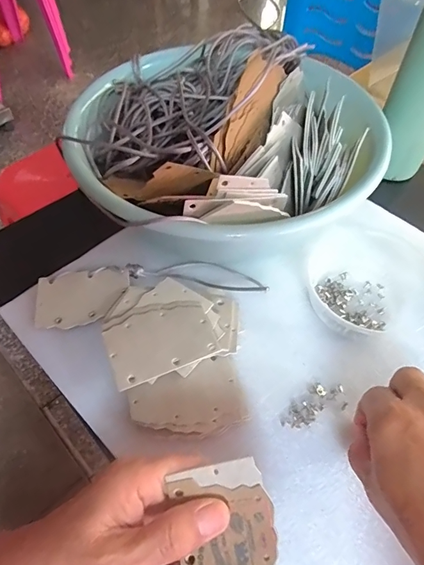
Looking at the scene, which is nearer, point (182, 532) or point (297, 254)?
point (182, 532)

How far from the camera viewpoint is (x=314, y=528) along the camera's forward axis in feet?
0.868

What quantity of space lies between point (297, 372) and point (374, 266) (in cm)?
13.9

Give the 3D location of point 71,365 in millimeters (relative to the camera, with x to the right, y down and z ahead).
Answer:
(-117, 69, 324)

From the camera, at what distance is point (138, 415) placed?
294 mm

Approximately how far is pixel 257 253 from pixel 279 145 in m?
0.103

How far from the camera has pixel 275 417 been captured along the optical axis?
303 mm

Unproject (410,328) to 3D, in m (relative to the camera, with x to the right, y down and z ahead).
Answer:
(0.181, 0.042, 0.354)

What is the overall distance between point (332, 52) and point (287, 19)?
0.490 feet

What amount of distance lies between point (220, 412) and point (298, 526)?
91 millimetres

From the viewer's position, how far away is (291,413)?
0.305 metres

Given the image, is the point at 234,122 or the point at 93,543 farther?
the point at 234,122

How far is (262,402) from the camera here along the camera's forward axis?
30.9cm

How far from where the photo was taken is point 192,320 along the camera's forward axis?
322 mm

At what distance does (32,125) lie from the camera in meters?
1.762

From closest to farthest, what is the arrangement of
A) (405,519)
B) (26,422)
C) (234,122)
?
(405,519) < (234,122) < (26,422)

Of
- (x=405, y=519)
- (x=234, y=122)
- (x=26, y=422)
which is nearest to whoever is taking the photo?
(x=405, y=519)

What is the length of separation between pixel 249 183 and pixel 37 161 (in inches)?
30.62

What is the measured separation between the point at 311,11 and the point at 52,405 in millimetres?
1229

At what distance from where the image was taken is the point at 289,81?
0.407 meters

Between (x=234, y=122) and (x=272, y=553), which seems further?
(x=234, y=122)

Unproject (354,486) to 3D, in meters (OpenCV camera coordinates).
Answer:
(0.103, 0.147, 0.280)

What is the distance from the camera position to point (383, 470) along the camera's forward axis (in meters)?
0.216
